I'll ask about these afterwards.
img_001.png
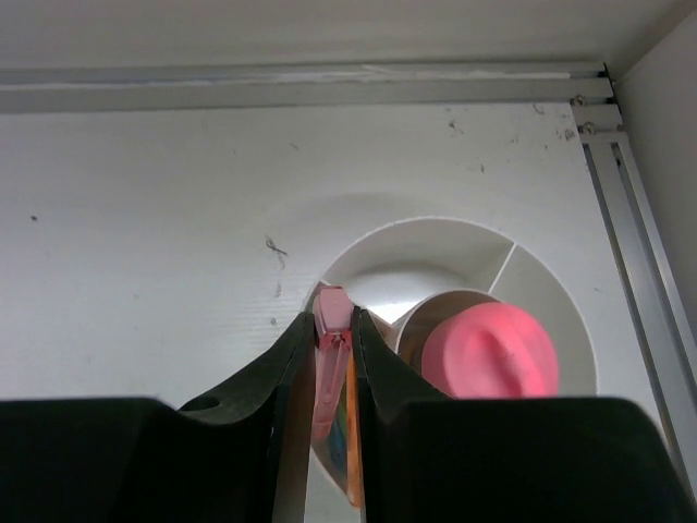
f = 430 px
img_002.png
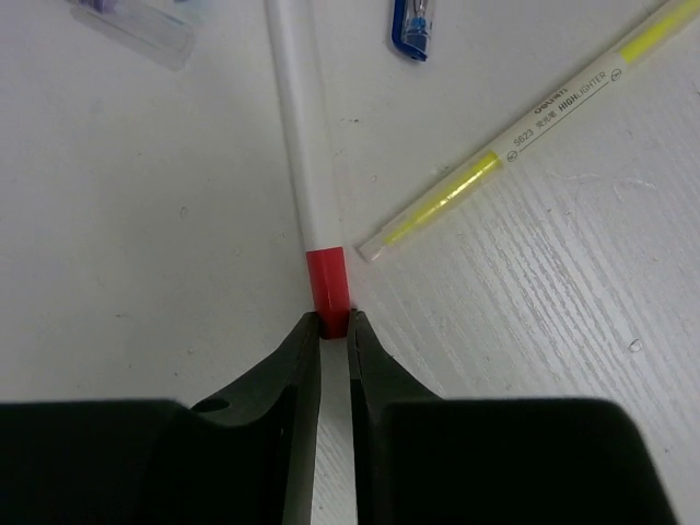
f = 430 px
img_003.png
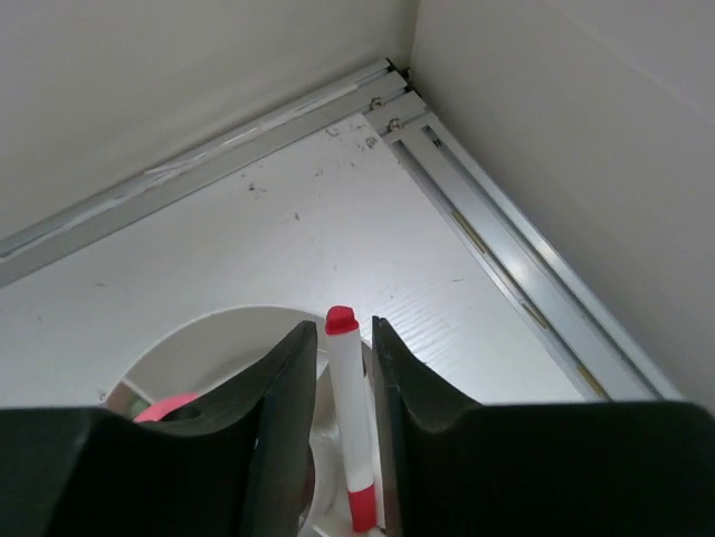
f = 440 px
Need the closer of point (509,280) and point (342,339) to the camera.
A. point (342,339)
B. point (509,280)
A
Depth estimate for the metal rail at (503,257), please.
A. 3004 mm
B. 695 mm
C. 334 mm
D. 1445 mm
C
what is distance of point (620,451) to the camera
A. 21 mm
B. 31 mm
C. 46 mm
B
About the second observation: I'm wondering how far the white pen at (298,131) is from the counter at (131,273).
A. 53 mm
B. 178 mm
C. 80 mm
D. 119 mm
C
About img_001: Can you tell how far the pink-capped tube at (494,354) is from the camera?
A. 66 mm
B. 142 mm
B
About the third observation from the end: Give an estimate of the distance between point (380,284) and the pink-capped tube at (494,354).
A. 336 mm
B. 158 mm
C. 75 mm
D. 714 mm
B
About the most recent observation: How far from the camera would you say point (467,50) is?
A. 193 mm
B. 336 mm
B
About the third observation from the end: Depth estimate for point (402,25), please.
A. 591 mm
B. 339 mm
B
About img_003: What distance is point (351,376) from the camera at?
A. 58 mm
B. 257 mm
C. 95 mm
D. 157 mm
D
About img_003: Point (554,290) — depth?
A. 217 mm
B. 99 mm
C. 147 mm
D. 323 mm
D
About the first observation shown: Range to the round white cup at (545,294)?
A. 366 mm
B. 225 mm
B
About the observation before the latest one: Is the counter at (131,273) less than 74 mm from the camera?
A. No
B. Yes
A
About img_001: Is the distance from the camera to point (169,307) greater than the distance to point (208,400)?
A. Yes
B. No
A
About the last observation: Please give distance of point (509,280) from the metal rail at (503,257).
18 mm.
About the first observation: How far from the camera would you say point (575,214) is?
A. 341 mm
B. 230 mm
A
